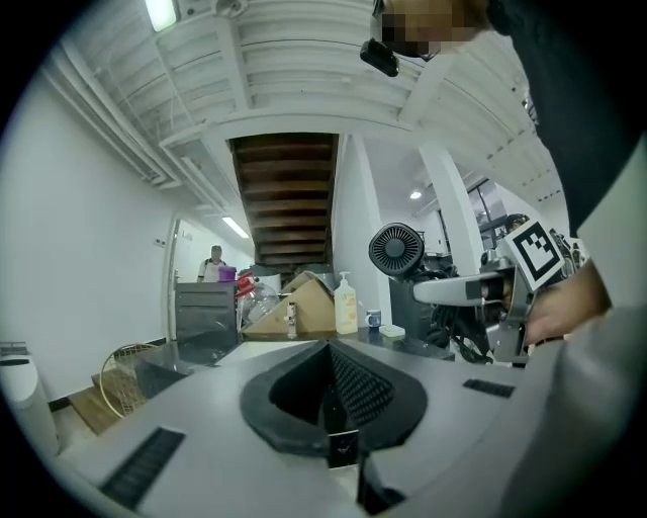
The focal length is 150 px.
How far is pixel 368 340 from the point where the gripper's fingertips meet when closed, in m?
0.553

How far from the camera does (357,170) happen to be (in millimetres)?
1356

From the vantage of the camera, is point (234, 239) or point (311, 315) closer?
point (311, 315)

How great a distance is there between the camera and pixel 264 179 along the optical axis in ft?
6.001

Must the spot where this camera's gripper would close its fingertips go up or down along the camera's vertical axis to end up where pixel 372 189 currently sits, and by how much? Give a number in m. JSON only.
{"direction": "up", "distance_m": 0.671}

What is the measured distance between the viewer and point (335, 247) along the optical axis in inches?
106.52

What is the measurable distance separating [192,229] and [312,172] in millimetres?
2425

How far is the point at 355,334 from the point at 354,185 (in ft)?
4.568

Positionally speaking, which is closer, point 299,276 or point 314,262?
point 299,276

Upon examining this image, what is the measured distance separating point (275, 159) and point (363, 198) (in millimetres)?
1279

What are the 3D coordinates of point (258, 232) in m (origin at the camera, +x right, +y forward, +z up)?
(-1.129, 2.412, 0.467)

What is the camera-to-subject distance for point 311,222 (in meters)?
2.323

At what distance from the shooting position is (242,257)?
13.939ft

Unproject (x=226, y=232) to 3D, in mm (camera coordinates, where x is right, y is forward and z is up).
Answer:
(-2548, 3511, 720)

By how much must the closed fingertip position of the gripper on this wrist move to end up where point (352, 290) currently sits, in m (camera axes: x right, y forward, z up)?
(0.123, 0.628, -0.099)

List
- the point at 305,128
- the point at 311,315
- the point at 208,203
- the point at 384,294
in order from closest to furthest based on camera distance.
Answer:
1. the point at 311,315
2. the point at 384,294
3. the point at 305,128
4. the point at 208,203

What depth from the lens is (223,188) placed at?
7.024 ft

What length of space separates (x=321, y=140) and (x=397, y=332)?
2.040 meters

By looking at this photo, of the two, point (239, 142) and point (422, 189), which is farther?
point (422, 189)

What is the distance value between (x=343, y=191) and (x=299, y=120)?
3.306ft

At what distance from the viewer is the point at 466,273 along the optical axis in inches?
42.13

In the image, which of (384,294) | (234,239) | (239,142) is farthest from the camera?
(234,239)

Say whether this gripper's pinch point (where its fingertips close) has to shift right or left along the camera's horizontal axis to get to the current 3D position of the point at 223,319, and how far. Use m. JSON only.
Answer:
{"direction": "left", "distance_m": 0.648}

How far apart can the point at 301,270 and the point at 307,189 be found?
1075 millimetres

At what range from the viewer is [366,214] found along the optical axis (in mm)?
1238

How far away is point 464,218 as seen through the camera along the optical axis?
1058 millimetres

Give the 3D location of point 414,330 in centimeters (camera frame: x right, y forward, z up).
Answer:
(72.8, 107.9, -57.5)
